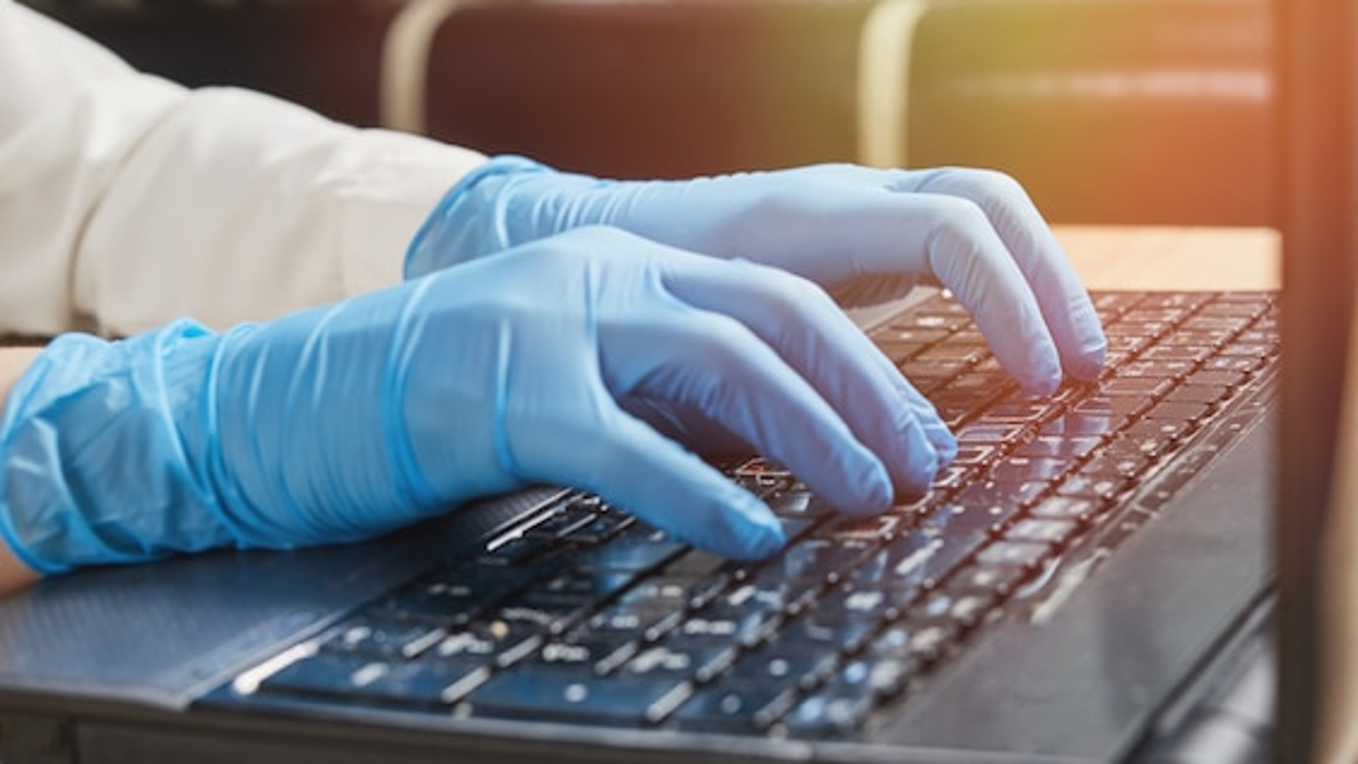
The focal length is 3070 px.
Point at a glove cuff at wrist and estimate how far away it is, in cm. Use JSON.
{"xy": [463, 220], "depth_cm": 105.2}
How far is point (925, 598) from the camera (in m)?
0.676
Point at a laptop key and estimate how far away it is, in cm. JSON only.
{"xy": [379, 678], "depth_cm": 65.0}
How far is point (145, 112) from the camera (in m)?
1.192
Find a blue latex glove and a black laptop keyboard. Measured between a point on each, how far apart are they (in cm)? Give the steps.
Blue latex glove: at (815, 239), depth ≈ 92.0 cm
Black laptop keyboard: at (831, 569), depth ≈ 70.0 cm
Difference across the image ≈ 7.7 cm
Depth difference = 92.0 − 70.0 = 22.0 cm
Total distance = √(difference across the image² + depth difference²) = √(7.7² + 22.0²) = 23.3 cm
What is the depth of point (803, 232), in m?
0.922
